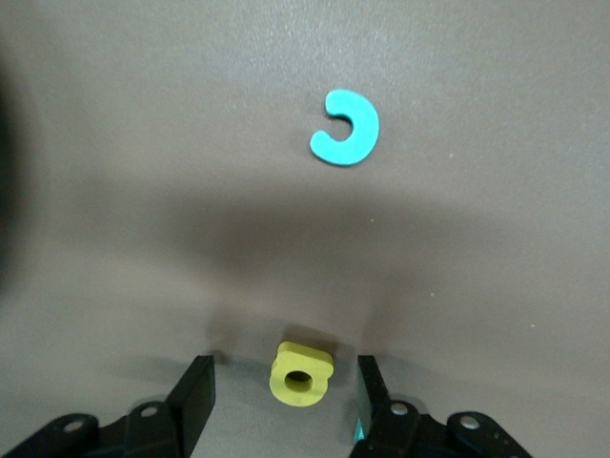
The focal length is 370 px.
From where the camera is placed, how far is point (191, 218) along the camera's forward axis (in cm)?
14.1

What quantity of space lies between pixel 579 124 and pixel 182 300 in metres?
0.16

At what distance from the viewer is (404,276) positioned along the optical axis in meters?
0.15

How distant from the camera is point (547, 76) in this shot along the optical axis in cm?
12.6

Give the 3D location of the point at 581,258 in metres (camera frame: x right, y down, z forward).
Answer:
(0.107, 0.010, 0.143)

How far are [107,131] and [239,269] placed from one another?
7.0 cm

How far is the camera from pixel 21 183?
5.40 inches

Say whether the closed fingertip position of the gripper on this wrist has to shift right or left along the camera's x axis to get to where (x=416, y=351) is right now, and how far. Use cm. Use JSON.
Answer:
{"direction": "right", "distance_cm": 5.6}

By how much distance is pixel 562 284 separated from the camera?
0.15m

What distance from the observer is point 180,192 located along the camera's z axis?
0.14 metres

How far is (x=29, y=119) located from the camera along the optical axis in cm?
13.2

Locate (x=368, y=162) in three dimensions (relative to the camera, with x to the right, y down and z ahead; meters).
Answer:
(0.022, -0.026, 0.135)

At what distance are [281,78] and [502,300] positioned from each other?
4.74 inches

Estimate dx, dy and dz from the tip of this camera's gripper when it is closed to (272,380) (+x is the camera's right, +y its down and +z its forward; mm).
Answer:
(-4, -2, -13)

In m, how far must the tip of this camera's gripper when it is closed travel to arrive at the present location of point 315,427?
0.03

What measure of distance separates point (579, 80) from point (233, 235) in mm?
134

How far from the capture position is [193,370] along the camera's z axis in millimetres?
142

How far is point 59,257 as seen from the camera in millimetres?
145

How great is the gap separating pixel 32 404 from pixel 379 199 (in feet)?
0.58

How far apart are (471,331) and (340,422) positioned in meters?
0.07

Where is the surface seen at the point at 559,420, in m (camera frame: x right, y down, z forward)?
(0.112, 0.083, 0.162)

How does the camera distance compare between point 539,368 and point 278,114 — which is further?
point 539,368

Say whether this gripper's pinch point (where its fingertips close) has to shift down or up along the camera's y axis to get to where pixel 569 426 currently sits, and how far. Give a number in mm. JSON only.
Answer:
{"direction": "down", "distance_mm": 24}

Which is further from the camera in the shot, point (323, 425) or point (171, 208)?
point (323, 425)
